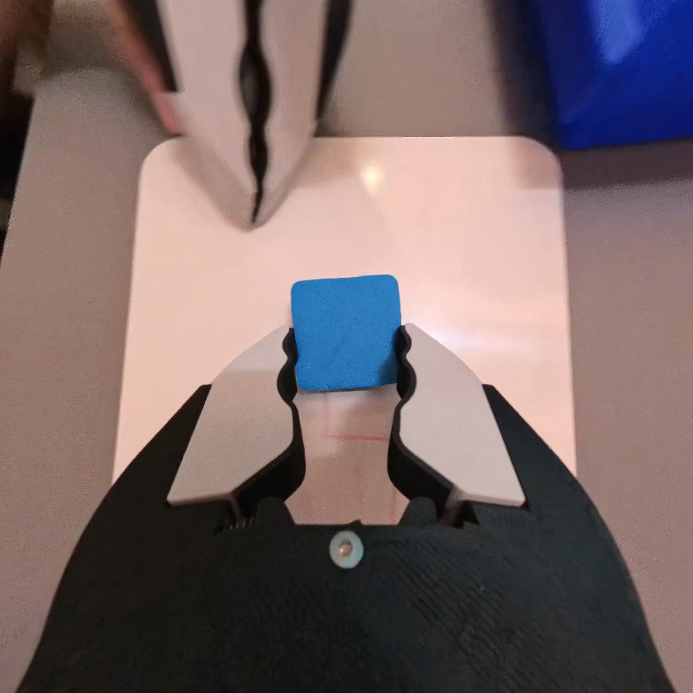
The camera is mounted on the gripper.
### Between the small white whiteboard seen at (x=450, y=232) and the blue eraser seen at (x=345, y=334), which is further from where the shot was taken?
The small white whiteboard

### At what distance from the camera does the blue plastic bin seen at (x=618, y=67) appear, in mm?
About 107 mm

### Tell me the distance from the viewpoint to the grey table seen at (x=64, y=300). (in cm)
About 16.0 cm

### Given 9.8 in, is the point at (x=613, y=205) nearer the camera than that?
Yes

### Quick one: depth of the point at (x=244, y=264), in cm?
About 15.8 cm

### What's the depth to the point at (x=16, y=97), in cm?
About 18.4 cm

